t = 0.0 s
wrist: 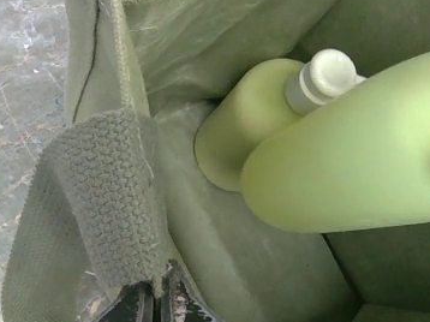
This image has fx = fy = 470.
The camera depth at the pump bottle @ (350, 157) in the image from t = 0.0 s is 172 mm.
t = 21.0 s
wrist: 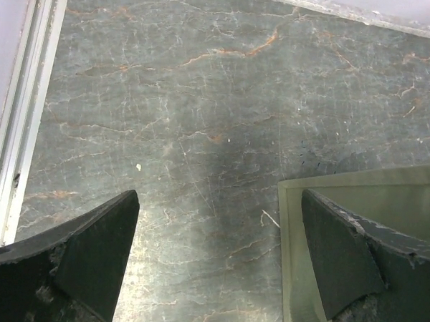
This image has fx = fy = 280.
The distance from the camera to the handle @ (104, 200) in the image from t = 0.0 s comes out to 111 mm.
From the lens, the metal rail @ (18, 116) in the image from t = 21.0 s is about 410 mm away.
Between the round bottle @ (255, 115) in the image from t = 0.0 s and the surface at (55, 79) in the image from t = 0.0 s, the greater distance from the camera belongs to the surface at (55, 79) in the image from t = 0.0 s.
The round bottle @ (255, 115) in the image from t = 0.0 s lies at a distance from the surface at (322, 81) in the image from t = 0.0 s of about 55 mm.
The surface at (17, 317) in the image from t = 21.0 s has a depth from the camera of 69 mm.
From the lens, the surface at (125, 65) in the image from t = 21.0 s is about 436 mm away.
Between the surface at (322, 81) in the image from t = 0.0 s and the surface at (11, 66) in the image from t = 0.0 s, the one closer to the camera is the surface at (322, 81) in the image from t = 0.0 s.
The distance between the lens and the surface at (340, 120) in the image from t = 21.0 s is 476 mm.
